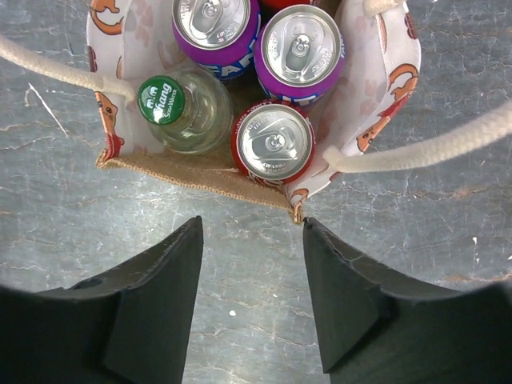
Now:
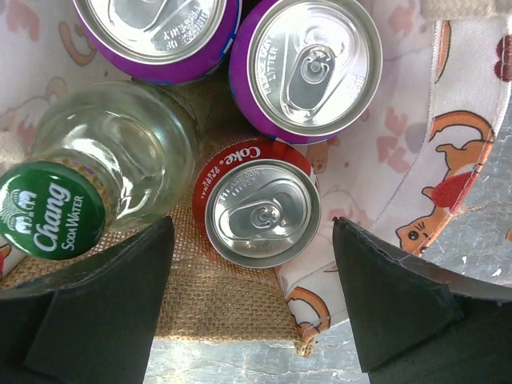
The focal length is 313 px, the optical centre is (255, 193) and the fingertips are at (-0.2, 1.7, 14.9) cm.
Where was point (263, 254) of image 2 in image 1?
[275, 170]
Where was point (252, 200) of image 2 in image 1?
[266, 131]
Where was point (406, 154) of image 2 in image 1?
[375, 104]
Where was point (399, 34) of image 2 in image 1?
[361, 31]
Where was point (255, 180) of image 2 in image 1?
[268, 119]
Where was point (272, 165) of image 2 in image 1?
[277, 108]
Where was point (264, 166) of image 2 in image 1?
[273, 109]
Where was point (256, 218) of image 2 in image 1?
[269, 143]
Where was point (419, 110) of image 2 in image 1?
[381, 74]
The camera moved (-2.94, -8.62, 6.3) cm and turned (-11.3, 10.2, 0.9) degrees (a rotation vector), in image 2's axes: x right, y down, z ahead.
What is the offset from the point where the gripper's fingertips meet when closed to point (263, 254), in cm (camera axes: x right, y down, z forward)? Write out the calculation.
In image 1: (275, 170)
Lens distortion: small
With the camera's turn undone = (275, 170) rotated by (11.3, -10.2, -0.9) degrees = (218, 106)
Disparity in y = 106 − 254 = -148 px
Pixels from centre = 106 − 193 = -87 px
Depth = (focal length × move down − pixels from centre × move ahead) / disparity = (313 × (-8.62) − (-87) × 6.3) / (-148) = (-2698.06 − (-548.1)) / (-148) = -2149.96 / (-148) = 14.5 cm
Right of the camera = (x − centre x) × depth / focal length = (263 − 255) × 14.5 / 313 = 0.4 cm
Down from the camera = (y − centre y) × depth / focal length = (254 − 193) × 14.5 / 313 = 2.8 cm
From the fingertips = (right, down, depth) − fingertips = (0.4, 2.8, 14.5) − (-0.2, 1.7, 14.9) = (0.6, 1.1, -0.4) cm
Between the fingers? yes
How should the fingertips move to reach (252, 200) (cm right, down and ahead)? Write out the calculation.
In image 1: (266, 131)
Lens distortion: small
With the camera's turn undone = (266, 131) rotated by (11.3, -10.2, -0.9) degrees = (207, 62)
Disparity in y = 62 − 200 = -138 px
Pixels from centre = 62 − 193 = -131 px
Depth = (focal length × move down − pixels from centre × move ahead) / disparity = (313 × (-8.62) − (-131) × 6.3) / (-138) = (-2698.06 − (-825.3)) / (-138) = -1872.76 / (-138) = 13.6 cm
Right of the camera = (x − centre x) × depth / focal length = (252 − 255) × 13.6 / 313 = -0.1 cm
Down from the camera = (y − centre y) × depth / focal length = (200 − 193) × 13.6 / 313 = 0.3 cm
From the fingertips = (right, down, depth) − fingertips = (-0.1, 0.3, 13.6) − (-0.2, 1.7, 14.9) = (0.1, -1.4, -1.3) cm
Between the fingers? no
